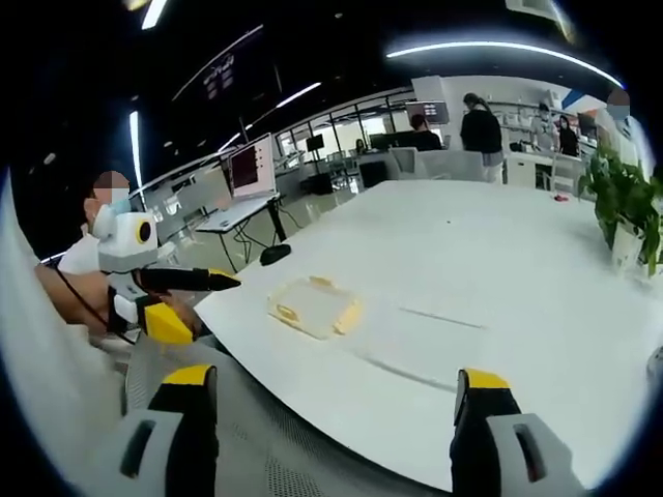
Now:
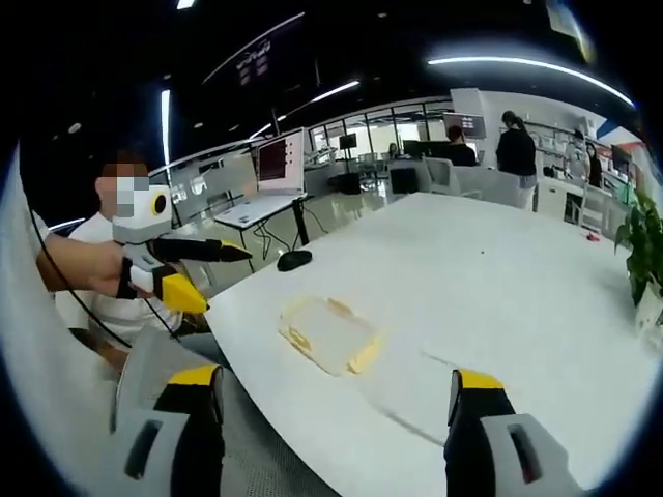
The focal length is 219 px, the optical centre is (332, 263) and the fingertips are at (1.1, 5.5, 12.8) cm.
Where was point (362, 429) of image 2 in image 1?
[354, 380]
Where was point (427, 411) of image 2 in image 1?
[413, 355]
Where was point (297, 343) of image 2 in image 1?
[285, 317]
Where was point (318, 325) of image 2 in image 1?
[303, 301]
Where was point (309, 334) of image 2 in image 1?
[295, 308]
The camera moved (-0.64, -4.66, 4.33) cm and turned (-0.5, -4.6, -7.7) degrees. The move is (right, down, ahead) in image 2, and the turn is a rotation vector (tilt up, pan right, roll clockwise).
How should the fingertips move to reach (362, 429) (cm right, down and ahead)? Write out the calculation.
In image 1: (354, 380)
Lens distortion: too large to triangulate
Depth by eye: about 20.4 cm
Right of the camera: about 3.5 cm
Down from the camera: about 19.7 cm
From the fingertips = (right, down, depth) - fingertips = (3.5, 19.7, 20.4) - (1.1, 5.5, 12.8) = (2.4, 14.2, 7.6) cm
Between the fingers? no
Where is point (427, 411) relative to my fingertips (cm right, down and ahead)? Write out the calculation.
In image 1: (413, 355)
Lens distortion: too large to triangulate
Depth by eye: about 20.3 cm
Right of the camera: about 11.5 cm
Down from the camera: about 18.0 cm
From the fingertips = (right, down, depth) - fingertips = (11.5, 18.0, 20.3) - (1.1, 5.5, 12.8) = (10.4, 12.5, 7.5) cm
Between the fingers? no
